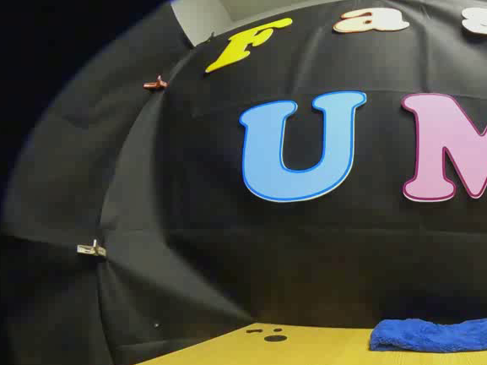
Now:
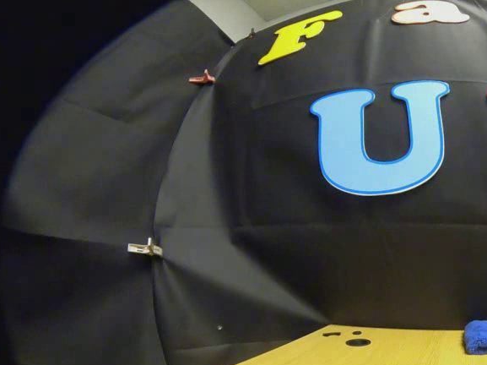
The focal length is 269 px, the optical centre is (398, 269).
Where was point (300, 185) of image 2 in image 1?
[226, 191]
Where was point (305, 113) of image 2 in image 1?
[235, 123]
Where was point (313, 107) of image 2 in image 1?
[242, 117]
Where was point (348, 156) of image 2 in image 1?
[267, 164]
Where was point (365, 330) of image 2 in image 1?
[285, 328]
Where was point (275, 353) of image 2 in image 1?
[200, 347]
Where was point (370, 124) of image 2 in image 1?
[292, 132]
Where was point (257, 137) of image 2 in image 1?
[193, 144]
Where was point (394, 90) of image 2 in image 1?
[315, 101]
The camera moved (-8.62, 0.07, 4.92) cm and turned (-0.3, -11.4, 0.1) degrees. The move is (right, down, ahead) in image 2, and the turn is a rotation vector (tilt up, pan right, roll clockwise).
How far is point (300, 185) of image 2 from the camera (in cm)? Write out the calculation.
In image 1: (226, 191)
Lens distortion: too large to triangulate
Depth by eye ~ 58.9 cm
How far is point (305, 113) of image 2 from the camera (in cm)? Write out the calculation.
In image 1: (235, 123)
Lens distortion: too large to triangulate
Depth by eye ~ 53.7 cm
